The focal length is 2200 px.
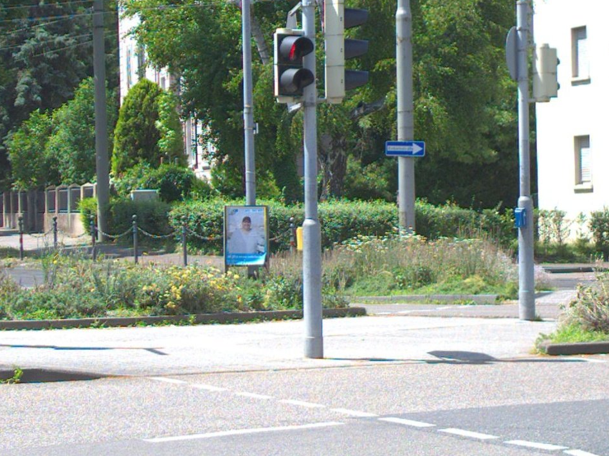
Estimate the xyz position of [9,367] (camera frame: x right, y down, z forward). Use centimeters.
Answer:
(-233, 109, 1731)

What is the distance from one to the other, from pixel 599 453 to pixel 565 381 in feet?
15.3

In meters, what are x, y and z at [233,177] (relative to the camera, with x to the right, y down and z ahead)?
(-1.96, -1.39, 60.74)

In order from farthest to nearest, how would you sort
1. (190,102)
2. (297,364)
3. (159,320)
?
(190,102)
(159,320)
(297,364)

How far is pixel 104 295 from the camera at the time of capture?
23658 mm

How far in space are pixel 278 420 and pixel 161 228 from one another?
40.8m

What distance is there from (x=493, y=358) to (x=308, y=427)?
5723mm

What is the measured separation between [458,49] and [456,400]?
1300 inches

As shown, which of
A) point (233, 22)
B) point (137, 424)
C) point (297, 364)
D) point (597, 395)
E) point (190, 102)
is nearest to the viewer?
point (137, 424)

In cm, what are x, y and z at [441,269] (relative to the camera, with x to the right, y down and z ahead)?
(189, 58, 3065)

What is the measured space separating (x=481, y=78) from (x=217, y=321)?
81.6ft

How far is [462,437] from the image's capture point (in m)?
13.3

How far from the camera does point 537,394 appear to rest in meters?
16.0

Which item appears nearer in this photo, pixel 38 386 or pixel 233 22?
pixel 38 386

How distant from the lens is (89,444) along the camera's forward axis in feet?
42.4

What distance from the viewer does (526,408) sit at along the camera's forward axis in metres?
15.0

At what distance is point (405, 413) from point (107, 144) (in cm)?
5674

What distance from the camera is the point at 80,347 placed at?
67.3ft

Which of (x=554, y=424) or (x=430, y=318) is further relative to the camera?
(x=430, y=318)

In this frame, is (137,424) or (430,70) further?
(430,70)

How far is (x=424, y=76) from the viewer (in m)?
45.4

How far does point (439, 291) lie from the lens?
3016 centimetres

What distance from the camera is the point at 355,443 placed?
1305 centimetres
